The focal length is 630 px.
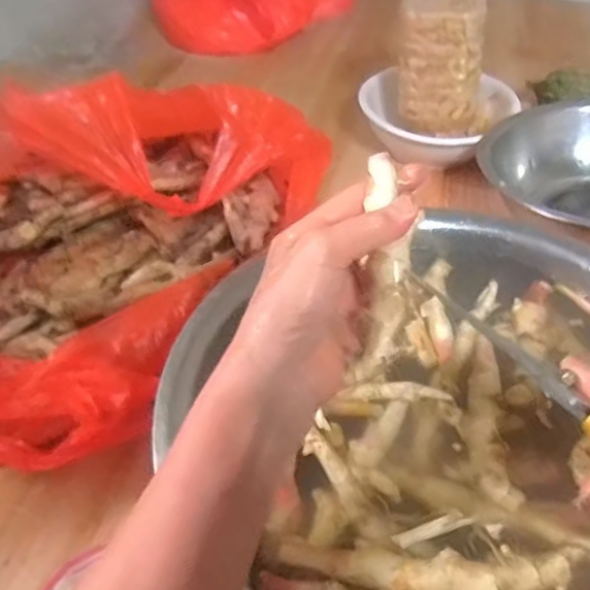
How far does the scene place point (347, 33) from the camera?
102.6 centimetres

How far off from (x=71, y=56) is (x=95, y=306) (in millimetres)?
561

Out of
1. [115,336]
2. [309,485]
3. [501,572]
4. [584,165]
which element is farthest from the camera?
[584,165]

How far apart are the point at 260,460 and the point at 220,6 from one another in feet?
2.765

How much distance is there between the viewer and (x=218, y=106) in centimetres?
53.7

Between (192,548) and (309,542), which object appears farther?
(309,542)

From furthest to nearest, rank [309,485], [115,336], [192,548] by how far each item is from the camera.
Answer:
[115,336], [309,485], [192,548]

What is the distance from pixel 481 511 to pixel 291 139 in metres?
0.328

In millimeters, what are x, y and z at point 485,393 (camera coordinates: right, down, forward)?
(129, 66, 421)

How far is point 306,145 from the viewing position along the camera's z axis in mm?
545

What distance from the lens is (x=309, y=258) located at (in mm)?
311

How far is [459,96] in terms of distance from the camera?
0.727 metres

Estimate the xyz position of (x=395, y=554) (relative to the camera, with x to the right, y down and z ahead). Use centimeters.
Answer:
(5.6, 14.3, 35.0)

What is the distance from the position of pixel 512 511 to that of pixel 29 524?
329 millimetres

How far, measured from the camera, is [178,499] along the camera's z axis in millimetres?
285

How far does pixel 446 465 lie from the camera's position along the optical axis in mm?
396

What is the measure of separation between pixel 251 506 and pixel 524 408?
0.731ft

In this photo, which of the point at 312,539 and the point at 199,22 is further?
the point at 199,22

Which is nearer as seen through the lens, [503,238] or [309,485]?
[309,485]

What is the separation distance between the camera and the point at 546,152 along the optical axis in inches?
27.17

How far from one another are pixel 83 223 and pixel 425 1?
18.70 inches

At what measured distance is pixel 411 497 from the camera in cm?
38.4

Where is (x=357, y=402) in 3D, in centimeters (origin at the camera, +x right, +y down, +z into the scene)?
(4.3, 7.3, 42.7)
